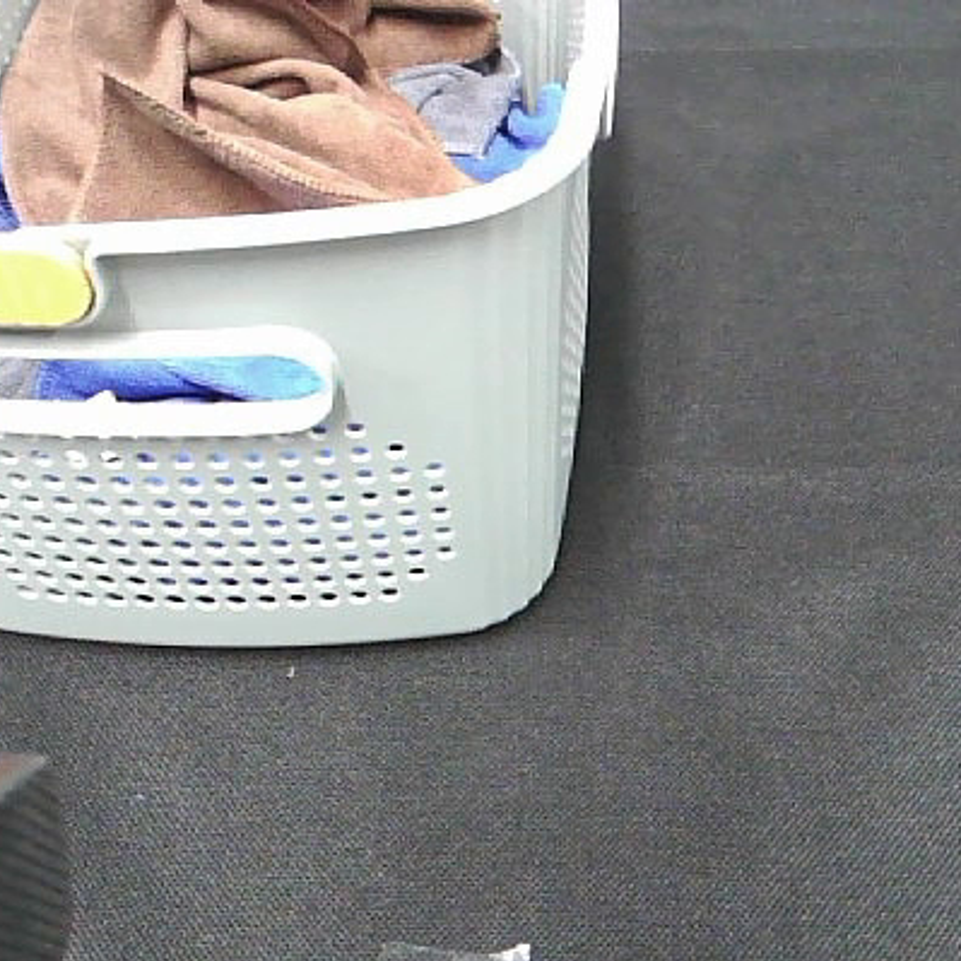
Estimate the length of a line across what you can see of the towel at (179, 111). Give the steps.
Physical size ≈ 16.7 cm
Opposite edges: (1, 111), (415, 111)
Size in pixels = 415 − 1 = 414 px
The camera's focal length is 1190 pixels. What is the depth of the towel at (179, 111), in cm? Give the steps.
Depth = focal length × physical size ÷ size in pixels = 1190 × 16.7 ÷ 414 = 48.0 cm
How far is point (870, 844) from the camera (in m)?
0.372
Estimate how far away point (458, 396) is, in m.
0.322
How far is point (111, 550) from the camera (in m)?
0.370
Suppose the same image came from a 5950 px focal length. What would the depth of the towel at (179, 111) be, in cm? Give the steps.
Depth = focal length × physical size ÷ size in pixels = 5950 × 16.7 ÷ 414 = 240.0 cm
